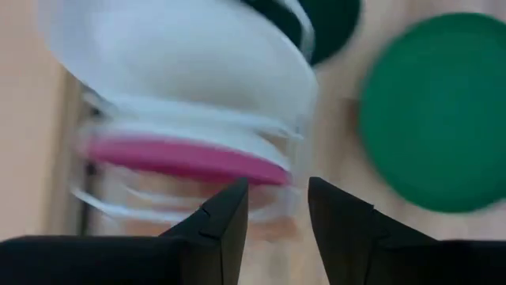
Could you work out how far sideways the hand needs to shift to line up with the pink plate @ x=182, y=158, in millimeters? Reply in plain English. The left/right gap between the gripper fingers and the pink plate @ x=182, y=158 measures 59 millimeters left.
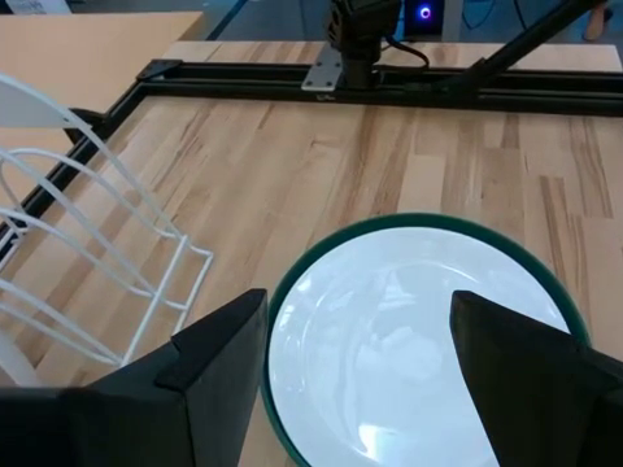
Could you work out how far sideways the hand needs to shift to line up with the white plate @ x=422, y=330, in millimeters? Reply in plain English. The left/right gap between the gripper fingers and the white plate @ x=422, y=330 measures 76 millimeters right.
